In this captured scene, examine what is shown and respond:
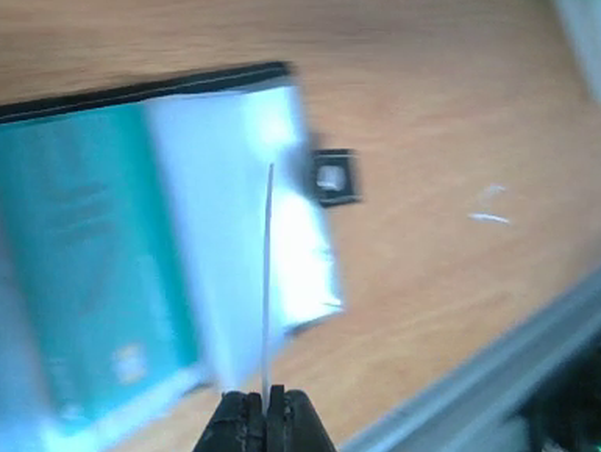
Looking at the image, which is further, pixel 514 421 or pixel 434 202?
pixel 514 421

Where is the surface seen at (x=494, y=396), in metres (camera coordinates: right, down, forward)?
(0.113, 0.099, 0.368)

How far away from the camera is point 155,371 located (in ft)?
0.605

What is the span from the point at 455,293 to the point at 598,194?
0.224m

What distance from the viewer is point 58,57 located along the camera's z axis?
0.573ft

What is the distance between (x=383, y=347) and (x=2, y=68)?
20.1 cm

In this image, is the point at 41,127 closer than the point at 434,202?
Yes

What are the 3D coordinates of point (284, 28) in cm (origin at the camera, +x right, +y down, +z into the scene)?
(-0.6, -7.9, 24.2)

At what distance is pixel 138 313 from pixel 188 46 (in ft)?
0.306

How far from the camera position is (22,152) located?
6.01 inches

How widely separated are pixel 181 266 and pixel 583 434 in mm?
340

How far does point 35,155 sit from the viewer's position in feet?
0.509

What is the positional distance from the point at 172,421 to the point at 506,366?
24.9 cm

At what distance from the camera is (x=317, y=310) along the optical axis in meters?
0.236

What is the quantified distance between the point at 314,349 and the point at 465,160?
151 millimetres

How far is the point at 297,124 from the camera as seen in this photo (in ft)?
0.740

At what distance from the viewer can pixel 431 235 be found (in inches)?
12.53

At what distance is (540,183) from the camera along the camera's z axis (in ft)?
1.353

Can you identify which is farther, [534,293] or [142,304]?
[534,293]

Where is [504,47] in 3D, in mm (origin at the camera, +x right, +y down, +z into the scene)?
(125, -109, 379)

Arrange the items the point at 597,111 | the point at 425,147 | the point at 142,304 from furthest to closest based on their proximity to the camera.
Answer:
the point at 597,111 > the point at 425,147 > the point at 142,304

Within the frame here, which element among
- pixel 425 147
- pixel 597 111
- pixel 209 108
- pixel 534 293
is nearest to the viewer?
pixel 209 108

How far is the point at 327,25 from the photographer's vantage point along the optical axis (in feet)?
0.854
